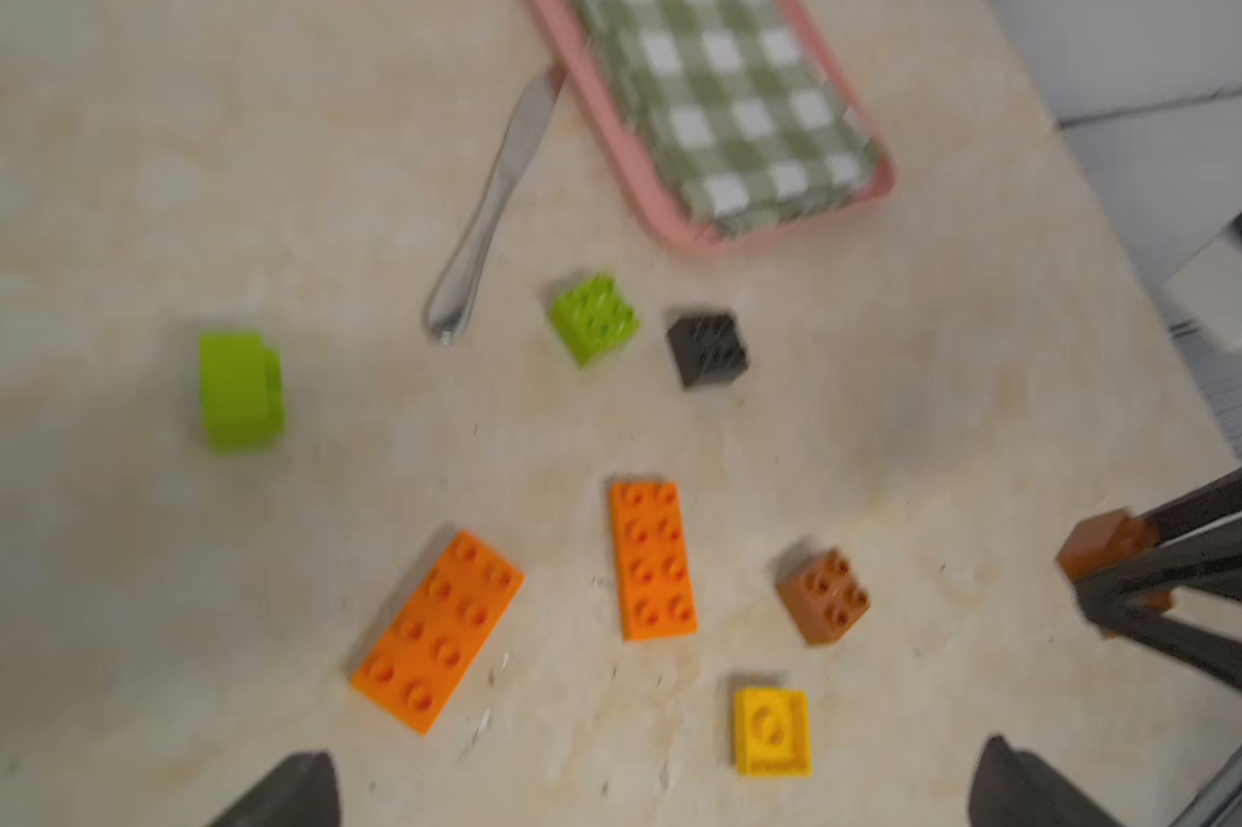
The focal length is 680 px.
the orange brick at (440, 628)_width	1.2 inches
